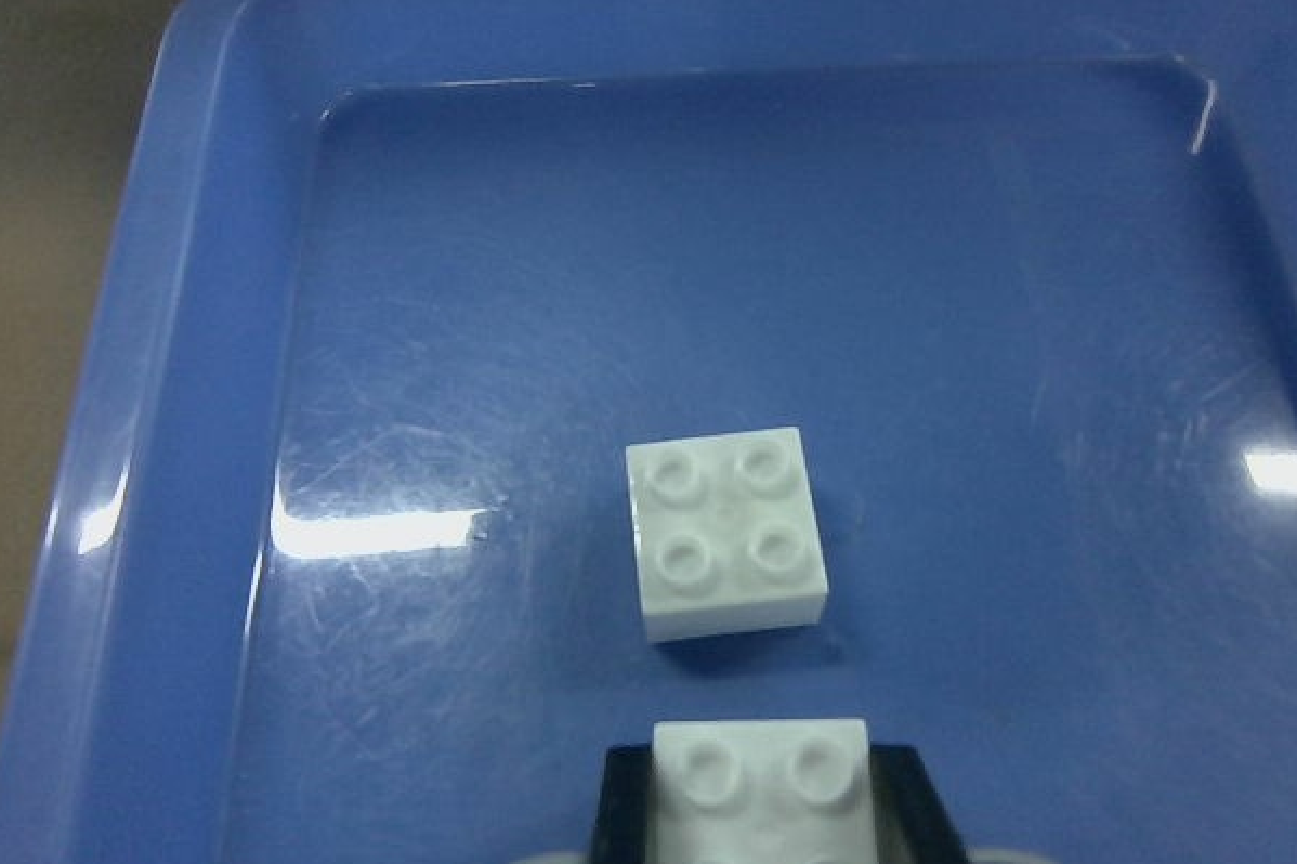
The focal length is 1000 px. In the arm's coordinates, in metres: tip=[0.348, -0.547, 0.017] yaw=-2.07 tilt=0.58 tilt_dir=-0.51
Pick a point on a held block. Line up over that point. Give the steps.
Held block: at (767, 839)
Going straight down, the gripper lands at: (763, 815)
Offset right in the image: about -0.001 m
Offset up in the image: about -0.005 m
Image right, in the arm's axes = (cos(yaw), sin(yaw)) = (cos(-2.07), sin(-2.07)) = (-0.479, -0.878)
Image up, in the arm's axes = (-sin(yaw), cos(yaw)) = (0.878, -0.479)
Move = offset right * image right + offset up * image up = -0.001 * (-0.479, -0.878) + (-0.005) * (0.878, -0.479) = (-0.004, 0.003) m
Target = tip + move = (0.348, -0.547) + (-0.004, 0.003) = (0.344, -0.544) m
Length of the move = sqrt((-0.004)^2 + 0.003^2) = 0.005 m
Lined up before moving (within 0.02 m)? 0.005 < 0.02, so yes
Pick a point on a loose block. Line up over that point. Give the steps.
Loose block: at (726, 535)
Going straight down, the gripper lands at: (763, 815)
Offset right in the image: about -0.005 m
Offset up in the image: about 0.044 m
Image right, in the arm's axes = (cos(yaw), sin(yaw)) = (cos(-2.07), sin(-2.07)) = (-0.479, -0.878)
Image up, in the arm's axes = (-sin(yaw), cos(yaw)) = (0.878, -0.479)
Move = offset right * image right + offset up * image up = -0.005 * (-0.479, -0.878) + 0.044 * (0.878, -0.479) = (0.041, -0.017) m
Target = tip + move = (0.348, -0.547) + (0.041, -0.017) = (0.389, -0.564) m
Length of the move = sqrt(0.041^2 + (-0.017)^2) = 0.044 m
Lined up before moving (within 0.02 m)? 0.044 >= 0.02, so no
